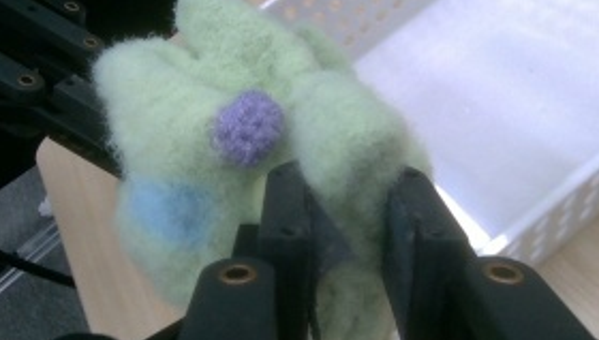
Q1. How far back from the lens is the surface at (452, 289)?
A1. Around 7 centimeters.

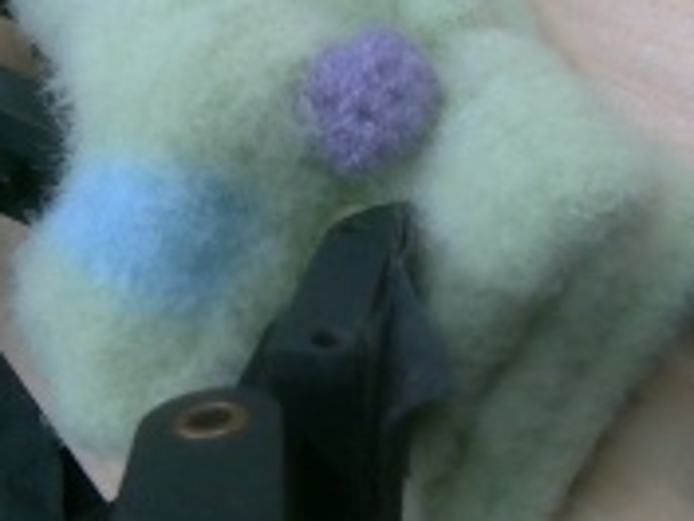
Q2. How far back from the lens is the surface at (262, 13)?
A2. Around 10 centimeters.

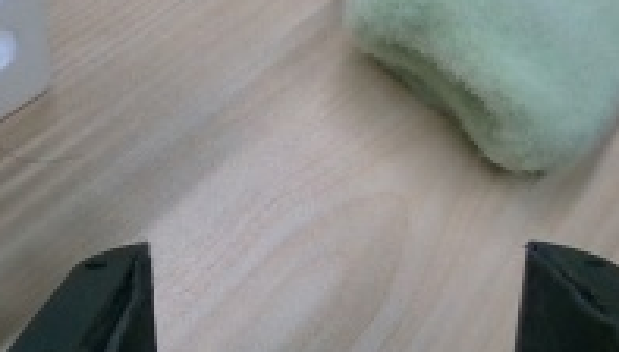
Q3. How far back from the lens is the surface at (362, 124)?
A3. Around 17 centimeters.

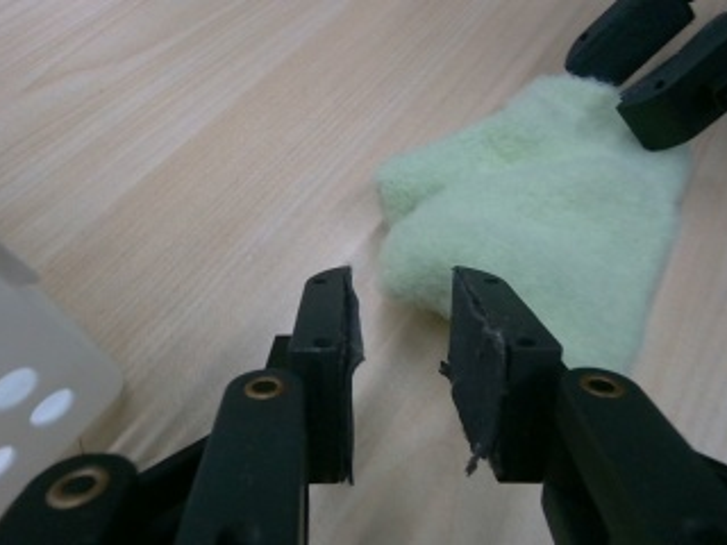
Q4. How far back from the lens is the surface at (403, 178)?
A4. Around 14 centimeters.

